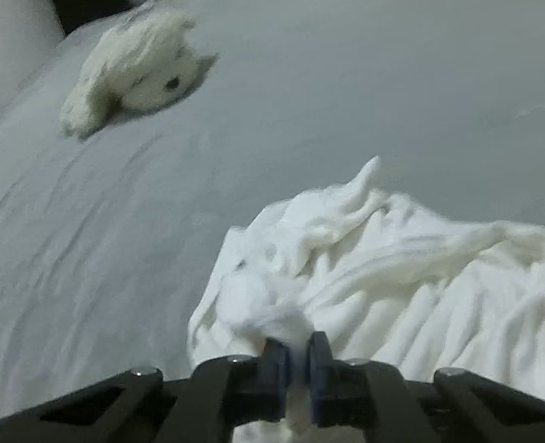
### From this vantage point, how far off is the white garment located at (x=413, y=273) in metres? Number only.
0.181

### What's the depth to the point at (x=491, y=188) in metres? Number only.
0.247

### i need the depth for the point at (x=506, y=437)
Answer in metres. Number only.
0.060

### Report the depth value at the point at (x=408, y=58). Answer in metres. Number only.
0.407

